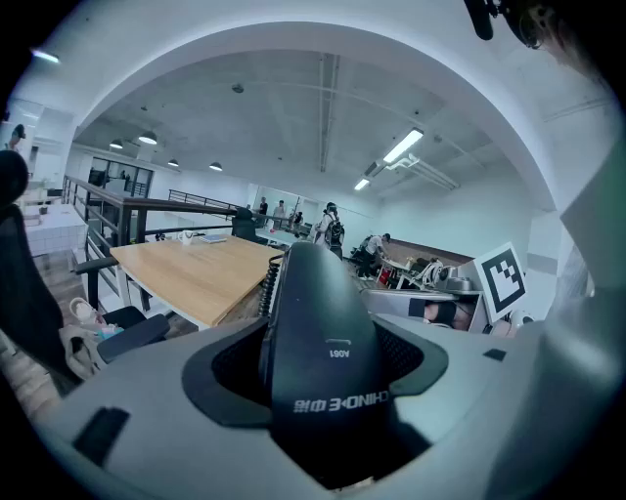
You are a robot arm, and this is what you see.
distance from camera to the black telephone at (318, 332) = 8 centimetres
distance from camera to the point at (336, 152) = 406 centimetres
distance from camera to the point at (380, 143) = 290 centimetres
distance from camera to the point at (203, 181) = 503 centimetres
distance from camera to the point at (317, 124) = 293 centimetres
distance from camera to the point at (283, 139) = 388 centimetres
